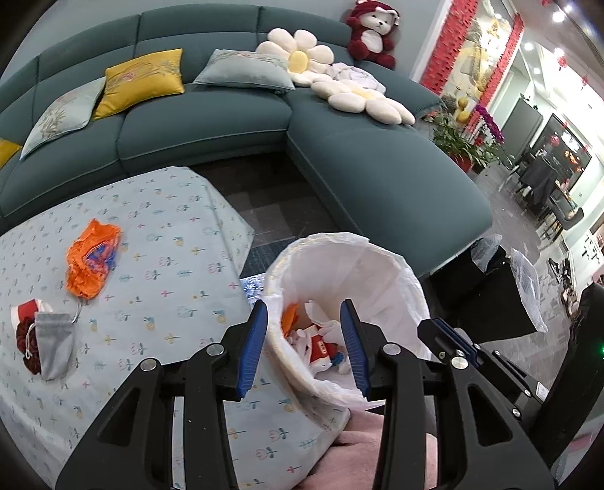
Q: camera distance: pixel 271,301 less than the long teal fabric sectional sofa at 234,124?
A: yep
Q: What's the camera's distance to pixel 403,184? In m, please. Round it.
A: 0.63m
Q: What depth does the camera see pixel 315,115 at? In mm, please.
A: 813mm
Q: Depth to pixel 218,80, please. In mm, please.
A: 746mm
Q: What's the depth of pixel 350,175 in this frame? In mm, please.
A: 657mm
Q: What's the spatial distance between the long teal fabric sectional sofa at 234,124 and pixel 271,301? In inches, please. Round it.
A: 30in
